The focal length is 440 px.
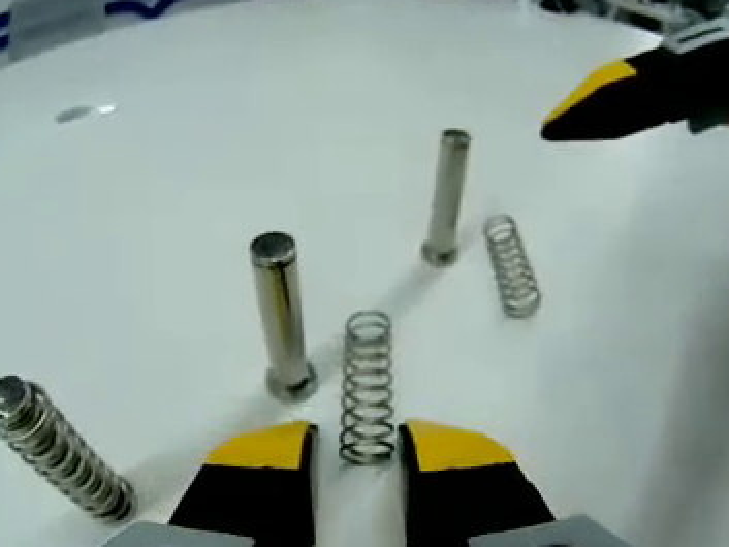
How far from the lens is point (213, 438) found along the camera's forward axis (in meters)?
0.12

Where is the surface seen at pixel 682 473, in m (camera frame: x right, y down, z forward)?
(0.107, 0.072, 0.108)

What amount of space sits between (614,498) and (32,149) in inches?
16.85

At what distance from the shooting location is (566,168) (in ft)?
0.87

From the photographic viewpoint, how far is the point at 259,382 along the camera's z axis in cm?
14.2

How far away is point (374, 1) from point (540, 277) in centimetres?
99.7

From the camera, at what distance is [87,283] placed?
170 millimetres

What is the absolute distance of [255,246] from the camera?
0.10m

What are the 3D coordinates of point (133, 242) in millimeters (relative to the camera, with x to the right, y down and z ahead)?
(-113, -13, 194)

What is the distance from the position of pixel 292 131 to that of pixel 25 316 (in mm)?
212

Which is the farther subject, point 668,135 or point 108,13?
point 108,13

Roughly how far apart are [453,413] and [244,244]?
0.12 meters

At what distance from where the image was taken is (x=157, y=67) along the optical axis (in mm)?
449

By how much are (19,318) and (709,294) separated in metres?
0.33

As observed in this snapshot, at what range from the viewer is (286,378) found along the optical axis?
0.440ft

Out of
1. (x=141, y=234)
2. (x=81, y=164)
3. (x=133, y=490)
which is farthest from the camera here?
(x=81, y=164)

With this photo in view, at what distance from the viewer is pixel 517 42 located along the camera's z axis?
592 millimetres

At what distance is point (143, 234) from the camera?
199mm

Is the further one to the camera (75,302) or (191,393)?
(75,302)

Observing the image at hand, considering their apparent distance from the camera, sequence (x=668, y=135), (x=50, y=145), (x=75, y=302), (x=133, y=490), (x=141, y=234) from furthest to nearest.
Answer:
(x=668, y=135)
(x=50, y=145)
(x=141, y=234)
(x=75, y=302)
(x=133, y=490)

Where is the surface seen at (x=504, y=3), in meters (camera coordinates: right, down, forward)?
(0.444, -0.813, 1.106)

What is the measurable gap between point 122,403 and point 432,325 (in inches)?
4.55

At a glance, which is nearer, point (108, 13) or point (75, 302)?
point (75, 302)
